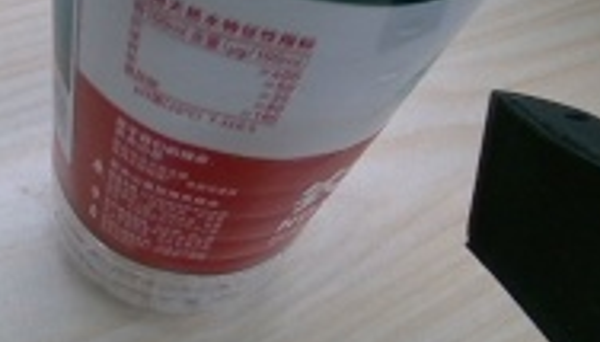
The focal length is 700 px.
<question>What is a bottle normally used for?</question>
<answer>A bottle is normally used for holding liquids, such as drinking water.</answer>
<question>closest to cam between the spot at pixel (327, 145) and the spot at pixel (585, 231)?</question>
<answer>The spot at pixel (585, 231), by the look of it.</answer>
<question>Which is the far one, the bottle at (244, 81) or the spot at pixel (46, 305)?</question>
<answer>The spot at pixel (46, 305), by depth.</answer>
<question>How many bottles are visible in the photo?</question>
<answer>There is one bottle visible in the photo.</answer>
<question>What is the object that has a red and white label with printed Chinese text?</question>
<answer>The object with the red and white label appears to be a plastic drink bottle.</answer>
